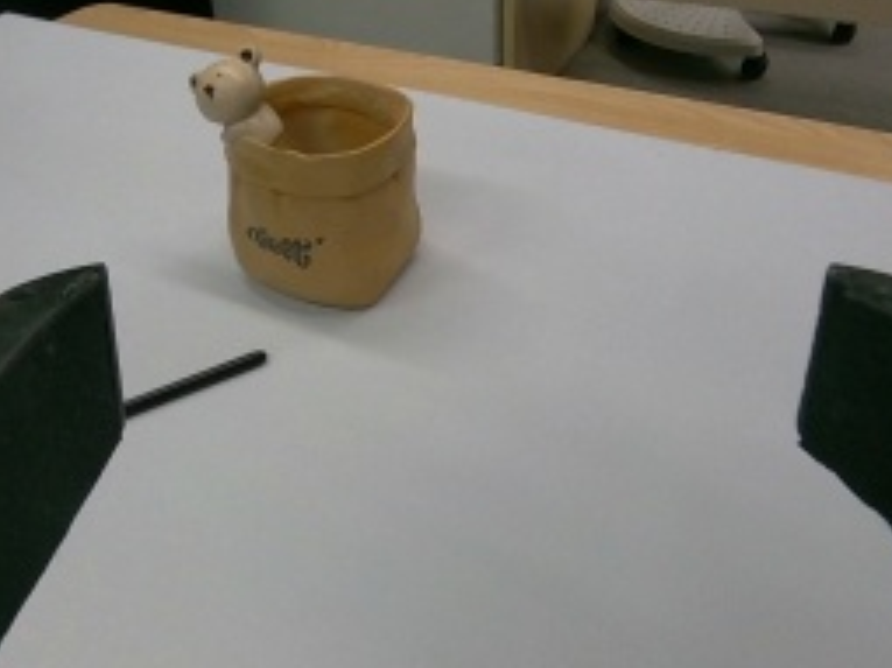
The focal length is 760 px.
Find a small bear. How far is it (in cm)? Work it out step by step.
Pixel: (229, 85)
Endpoints: (223, 61), (246, 138)
Size in pixels = sqrt((246 - 223)^2 + (138 - 61)^2) = 80 px
Actual size: about 3.0 cm
Depth = focal length * actual size / size in pixels = 760 * 3.0 / 80 = 28.5 cm
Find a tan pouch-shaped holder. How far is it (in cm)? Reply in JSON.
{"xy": [323, 204], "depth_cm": 29.2}
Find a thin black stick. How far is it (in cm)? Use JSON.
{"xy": [250, 361], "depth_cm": 30.0}
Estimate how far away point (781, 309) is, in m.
0.31
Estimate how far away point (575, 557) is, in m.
0.23
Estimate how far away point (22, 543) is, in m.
0.07
